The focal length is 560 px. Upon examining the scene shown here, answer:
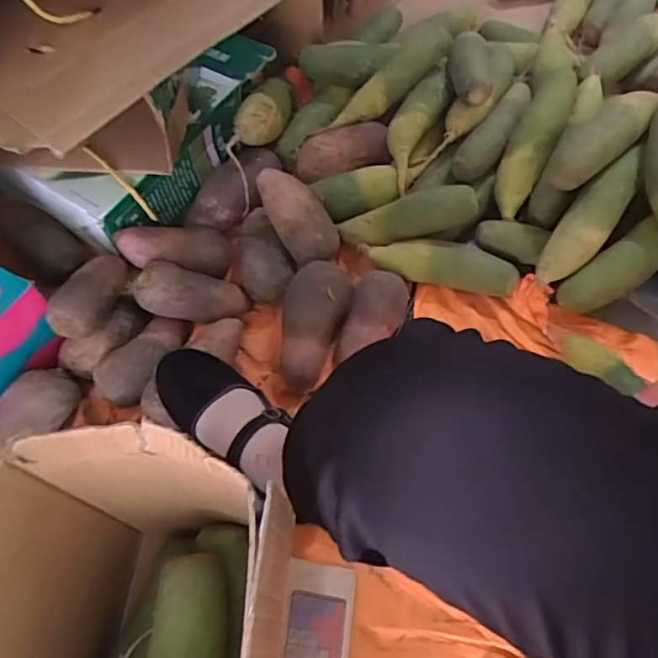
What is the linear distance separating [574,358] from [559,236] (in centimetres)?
16.1

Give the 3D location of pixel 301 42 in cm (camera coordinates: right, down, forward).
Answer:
(-4.5, -47.0, 92.6)

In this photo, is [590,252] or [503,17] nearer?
[590,252]

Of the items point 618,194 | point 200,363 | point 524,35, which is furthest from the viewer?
point 524,35

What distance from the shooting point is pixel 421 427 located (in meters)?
0.243

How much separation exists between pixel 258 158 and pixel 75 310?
0.333m

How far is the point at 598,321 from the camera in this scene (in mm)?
741

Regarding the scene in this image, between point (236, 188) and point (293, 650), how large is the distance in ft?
1.832

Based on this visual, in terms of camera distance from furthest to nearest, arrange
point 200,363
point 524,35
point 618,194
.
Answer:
1. point 524,35
2. point 618,194
3. point 200,363

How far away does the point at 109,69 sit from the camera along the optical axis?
1.826ft

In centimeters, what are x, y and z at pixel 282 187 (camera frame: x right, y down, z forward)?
(-6.0, -18.1, 72.3)

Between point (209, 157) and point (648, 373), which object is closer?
point (648, 373)

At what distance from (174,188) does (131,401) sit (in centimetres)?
29.8

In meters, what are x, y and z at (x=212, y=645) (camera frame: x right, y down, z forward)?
(-0.077, 0.208, 0.372)

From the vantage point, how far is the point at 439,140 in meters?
0.815

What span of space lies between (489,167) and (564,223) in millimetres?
141

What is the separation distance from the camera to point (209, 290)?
2.308ft

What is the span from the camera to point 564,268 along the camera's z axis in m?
0.709

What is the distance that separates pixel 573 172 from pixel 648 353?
250 mm

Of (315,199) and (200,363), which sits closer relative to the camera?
(200,363)

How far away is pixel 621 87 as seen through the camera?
896 mm

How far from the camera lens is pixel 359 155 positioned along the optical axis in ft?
2.694

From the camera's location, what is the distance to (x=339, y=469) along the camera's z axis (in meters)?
0.248
